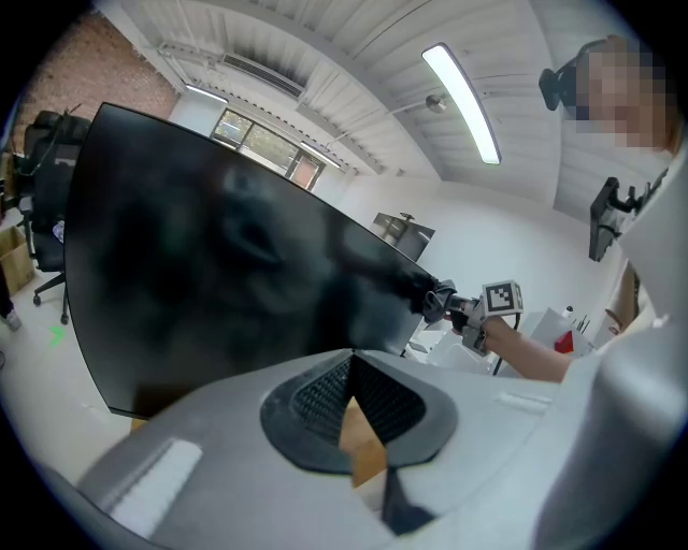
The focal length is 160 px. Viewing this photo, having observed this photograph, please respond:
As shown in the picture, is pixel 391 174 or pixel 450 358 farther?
pixel 391 174

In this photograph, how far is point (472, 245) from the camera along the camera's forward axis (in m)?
1.781

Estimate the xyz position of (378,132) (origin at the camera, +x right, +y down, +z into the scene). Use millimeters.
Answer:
(544, -2449, 2291)

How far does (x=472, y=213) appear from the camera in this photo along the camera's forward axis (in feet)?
6.077

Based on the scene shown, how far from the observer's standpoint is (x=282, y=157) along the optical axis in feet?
13.161

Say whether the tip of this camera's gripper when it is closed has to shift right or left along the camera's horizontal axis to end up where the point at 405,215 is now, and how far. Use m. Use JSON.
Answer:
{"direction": "right", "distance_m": 0.874}

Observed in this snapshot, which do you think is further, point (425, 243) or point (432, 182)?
point (432, 182)

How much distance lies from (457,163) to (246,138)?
5.170 metres

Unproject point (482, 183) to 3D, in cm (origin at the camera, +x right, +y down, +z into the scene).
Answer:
(193.4, -129.5, 176.8)

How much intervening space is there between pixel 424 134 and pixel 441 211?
1.167m

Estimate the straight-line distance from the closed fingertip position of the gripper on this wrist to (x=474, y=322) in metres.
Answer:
0.312

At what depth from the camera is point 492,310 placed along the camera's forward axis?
25.4cm

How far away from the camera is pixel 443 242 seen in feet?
6.907

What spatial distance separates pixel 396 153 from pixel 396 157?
14.9 cm

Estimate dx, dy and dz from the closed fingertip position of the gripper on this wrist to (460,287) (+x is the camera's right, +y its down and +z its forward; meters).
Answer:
(1.393, 0.128, 1.671)

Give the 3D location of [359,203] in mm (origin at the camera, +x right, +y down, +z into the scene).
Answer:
(304, -1772, 3954)

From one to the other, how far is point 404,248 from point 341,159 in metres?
3.947

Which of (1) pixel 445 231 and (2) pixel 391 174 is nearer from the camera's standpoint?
(1) pixel 445 231

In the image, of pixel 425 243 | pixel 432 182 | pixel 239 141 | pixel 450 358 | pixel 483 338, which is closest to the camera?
pixel 483 338

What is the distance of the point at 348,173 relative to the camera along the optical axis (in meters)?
4.589

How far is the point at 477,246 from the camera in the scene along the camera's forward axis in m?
1.721

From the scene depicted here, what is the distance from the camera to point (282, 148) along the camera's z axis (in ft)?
12.735

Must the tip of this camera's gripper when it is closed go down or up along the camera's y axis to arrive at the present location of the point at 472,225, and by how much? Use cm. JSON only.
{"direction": "up", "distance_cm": 69.6}

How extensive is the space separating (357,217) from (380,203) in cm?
69.4

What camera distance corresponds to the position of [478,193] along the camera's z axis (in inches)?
71.38

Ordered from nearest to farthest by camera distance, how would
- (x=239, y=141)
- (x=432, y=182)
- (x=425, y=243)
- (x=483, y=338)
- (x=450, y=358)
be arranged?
(x=483, y=338) → (x=450, y=358) → (x=425, y=243) → (x=432, y=182) → (x=239, y=141)

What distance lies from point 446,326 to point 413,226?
135.8 centimetres
